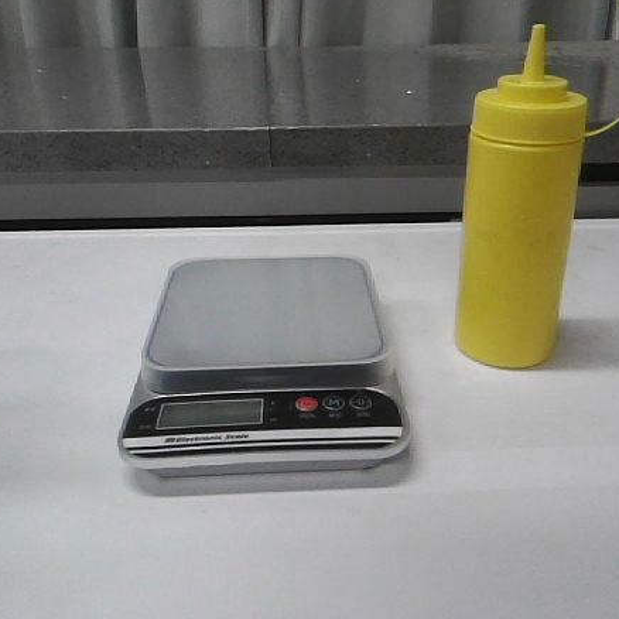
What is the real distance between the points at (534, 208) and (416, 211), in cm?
28.7
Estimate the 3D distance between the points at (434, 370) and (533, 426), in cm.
7.1
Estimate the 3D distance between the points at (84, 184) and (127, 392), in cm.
31.3
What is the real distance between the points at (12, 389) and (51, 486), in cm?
10.1
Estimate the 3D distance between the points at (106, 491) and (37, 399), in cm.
10.0
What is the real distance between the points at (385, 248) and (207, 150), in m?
0.184
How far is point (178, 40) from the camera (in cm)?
121.7
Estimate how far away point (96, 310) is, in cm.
50.9
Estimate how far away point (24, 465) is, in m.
0.356
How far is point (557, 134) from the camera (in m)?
0.378
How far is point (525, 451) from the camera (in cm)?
36.1
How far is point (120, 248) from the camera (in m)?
0.614
